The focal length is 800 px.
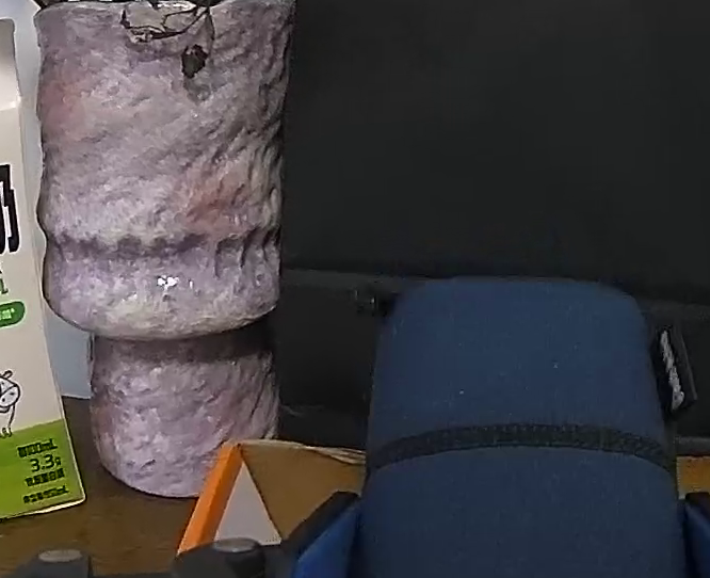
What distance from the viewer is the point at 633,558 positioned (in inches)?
4.72

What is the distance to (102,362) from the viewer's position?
0.389 meters

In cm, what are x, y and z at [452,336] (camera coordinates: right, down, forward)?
(2.1, 1.0, 16.8)

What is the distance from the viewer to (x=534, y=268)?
0.324 metres

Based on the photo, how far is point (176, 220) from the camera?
336 millimetres

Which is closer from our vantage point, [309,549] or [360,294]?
[309,549]

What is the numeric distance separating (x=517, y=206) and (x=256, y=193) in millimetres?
116

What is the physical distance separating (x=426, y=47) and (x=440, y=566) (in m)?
0.230

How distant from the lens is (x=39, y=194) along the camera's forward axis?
35.3 centimetres

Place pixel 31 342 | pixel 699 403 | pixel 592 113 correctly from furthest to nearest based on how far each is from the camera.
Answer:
1. pixel 31 342
2. pixel 699 403
3. pixel 592 113

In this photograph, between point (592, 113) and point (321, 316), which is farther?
point (321, 316)

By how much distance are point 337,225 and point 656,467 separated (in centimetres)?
21.6

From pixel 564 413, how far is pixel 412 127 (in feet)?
0.633

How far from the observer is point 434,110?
313 millimetres

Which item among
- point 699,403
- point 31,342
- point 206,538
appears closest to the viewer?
point 206,538

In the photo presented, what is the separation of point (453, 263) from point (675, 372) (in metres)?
0.169

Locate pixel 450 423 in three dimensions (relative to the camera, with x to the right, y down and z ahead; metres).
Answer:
(0.018, 0.025, 0.148)

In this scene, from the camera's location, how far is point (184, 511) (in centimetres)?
39.0

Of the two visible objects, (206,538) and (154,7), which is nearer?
(206,538)

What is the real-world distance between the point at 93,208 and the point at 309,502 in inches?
6.13

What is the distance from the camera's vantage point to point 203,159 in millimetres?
335

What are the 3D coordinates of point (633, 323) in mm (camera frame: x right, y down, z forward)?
(63, 8, 173)

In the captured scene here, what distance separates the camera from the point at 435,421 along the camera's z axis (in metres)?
0.150
